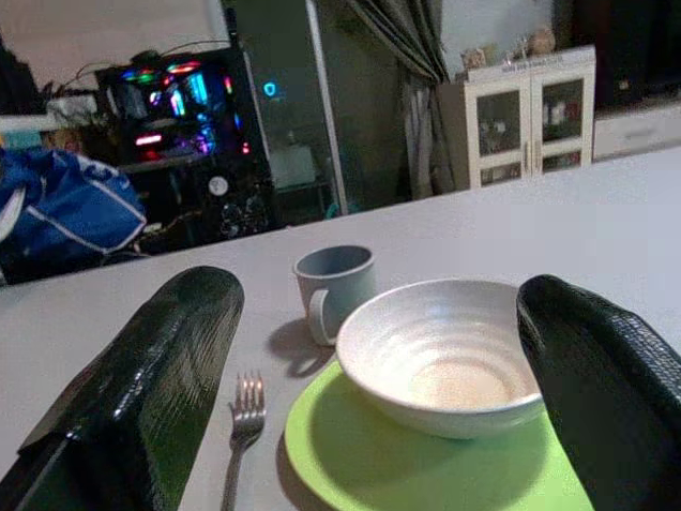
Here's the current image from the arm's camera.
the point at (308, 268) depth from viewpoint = 43.2 cm
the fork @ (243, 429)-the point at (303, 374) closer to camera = the fork @ (243, 429)
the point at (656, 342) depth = 6.7 cm
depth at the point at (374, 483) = 24.3 cm
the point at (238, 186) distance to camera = 107.2 cm
